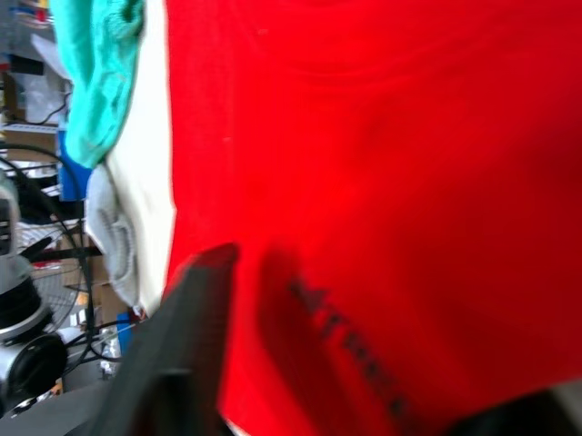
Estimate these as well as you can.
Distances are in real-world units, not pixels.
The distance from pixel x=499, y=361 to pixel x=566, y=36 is 2.7 inches.
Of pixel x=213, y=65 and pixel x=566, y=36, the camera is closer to pixel x=566, y=36.
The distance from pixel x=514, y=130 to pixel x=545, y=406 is 2.2 inches.
